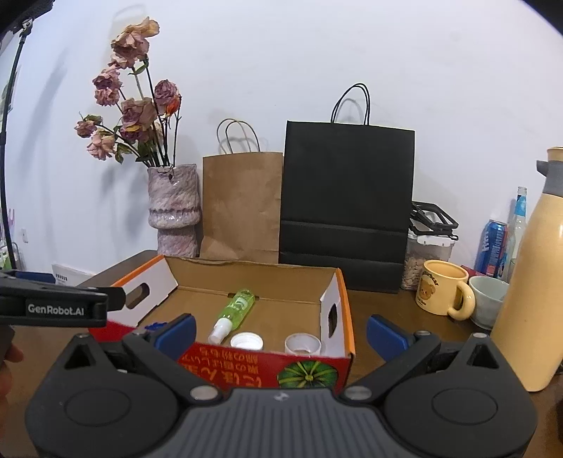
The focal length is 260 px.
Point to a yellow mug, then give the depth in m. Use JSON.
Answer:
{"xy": [442, 292], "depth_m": 0.403}

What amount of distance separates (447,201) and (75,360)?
0.69 meters

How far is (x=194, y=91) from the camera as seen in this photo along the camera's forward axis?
0.58 m

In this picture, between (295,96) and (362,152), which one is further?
(295,96)

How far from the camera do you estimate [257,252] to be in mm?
586

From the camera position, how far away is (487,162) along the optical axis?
473 millimetres

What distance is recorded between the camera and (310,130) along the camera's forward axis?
46.5cm

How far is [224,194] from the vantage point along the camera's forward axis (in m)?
0.59

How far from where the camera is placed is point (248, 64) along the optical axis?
0.53 m

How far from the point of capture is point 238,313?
37.5 centimetres

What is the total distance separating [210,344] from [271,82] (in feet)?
1.93

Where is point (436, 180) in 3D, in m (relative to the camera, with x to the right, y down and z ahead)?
(0.365, -0.176, 0.527)

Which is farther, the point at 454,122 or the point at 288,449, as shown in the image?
the point at 454,122

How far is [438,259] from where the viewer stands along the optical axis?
0.47 m

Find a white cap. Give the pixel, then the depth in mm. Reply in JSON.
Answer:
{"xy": [246, 341], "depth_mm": 326}

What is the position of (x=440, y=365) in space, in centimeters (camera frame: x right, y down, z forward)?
(5.7, 4.0, 7.6)

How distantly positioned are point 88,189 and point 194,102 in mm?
542

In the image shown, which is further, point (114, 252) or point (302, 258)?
point (114, 252)

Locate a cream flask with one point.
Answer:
(531,289)

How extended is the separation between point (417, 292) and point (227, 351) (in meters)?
0.39
